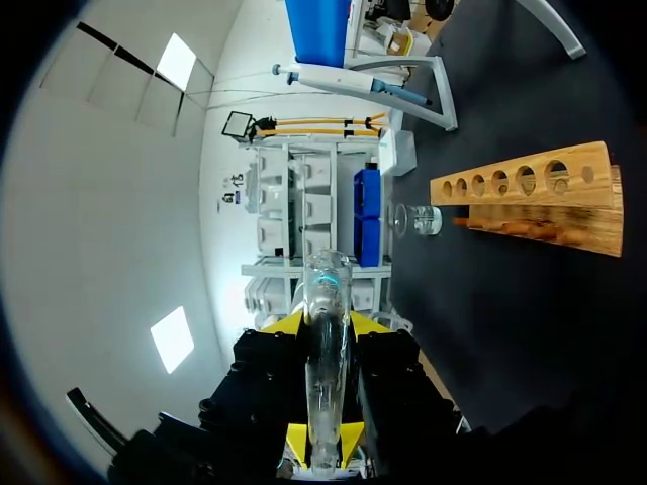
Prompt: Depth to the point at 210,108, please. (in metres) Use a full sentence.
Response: Along the camera's viewing axis, the point at 210,108 is 2.19 m out.

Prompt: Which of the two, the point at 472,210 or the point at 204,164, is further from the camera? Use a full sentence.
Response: Ranking the point at 472,210 and the point at 204,164 by depth, the farther comes out as the point at 204,164.

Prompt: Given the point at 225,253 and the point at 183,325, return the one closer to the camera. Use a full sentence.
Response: Of the point at 183,325 and the point at 225,253, the one nearer the lens is the point at 183,325.

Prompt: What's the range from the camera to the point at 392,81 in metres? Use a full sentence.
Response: Looking through the camera, the point at 392,81 is about 2.11 m away.

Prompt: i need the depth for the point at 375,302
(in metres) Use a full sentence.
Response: In this image, the depth of the point at 375,302 is roughly 1.94 m.

